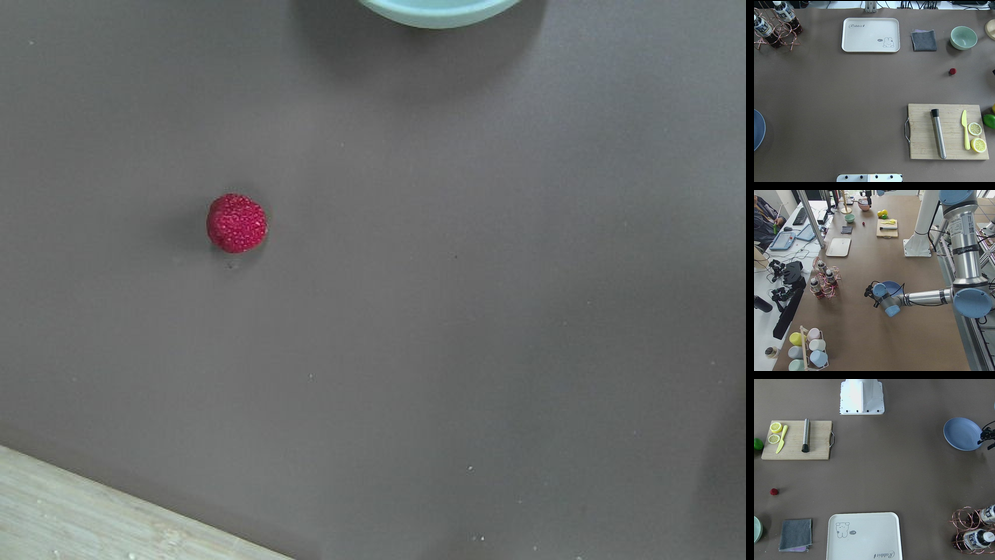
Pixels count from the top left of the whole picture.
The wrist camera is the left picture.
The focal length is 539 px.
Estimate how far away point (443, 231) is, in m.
0.291
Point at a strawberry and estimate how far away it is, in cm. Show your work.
Location: (235, 223)
Opposite edges: (206, 223), (266, 223)
Span in the image = 266 - 206 = 60 px
Actual span ≈ 3.0 cm
Distance = focal length · actual span / span in the image = 539 · 3.0 / 60 = 26.9 cm
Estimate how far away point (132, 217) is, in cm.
31.5
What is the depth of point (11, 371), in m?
0.330
